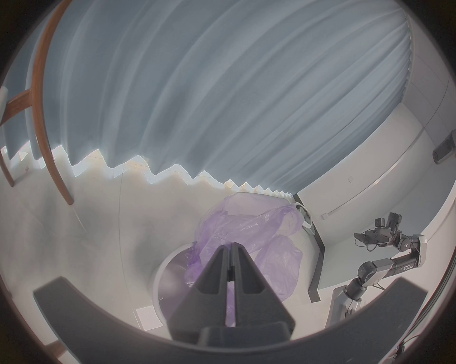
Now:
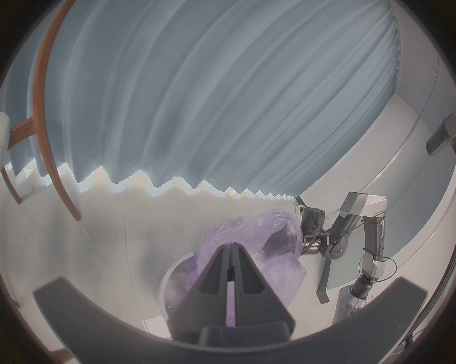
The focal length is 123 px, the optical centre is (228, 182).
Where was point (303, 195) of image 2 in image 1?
[301, 193]
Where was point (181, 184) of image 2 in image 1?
[180, 172]
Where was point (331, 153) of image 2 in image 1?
[333, 154]
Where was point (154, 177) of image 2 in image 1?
[152, 163]
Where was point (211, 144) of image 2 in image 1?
[214, 133]
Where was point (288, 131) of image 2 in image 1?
[294, 127]
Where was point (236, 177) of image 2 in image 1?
[237, 169]
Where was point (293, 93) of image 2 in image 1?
[303, 87]
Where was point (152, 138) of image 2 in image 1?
[153, 121]
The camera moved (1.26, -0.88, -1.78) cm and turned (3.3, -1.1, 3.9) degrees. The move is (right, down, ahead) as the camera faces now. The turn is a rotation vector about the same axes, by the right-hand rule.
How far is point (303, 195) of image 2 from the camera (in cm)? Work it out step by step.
In image 1: (301, 193)
Lens distortion: too large to triangulate
Estimated depth ≈ 182.2 cm
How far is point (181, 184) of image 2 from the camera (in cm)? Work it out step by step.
In image 1: (180, 172)
Lens distortion: small
Corrected for the turn = (180, 172) rotated by (-3.3, 1.1, -3.9) degrees = (182, 182)
Parallax in y = 182 - 184 = -2 px, too small to triangulate
Estimated depth ≈ 67.5 cm
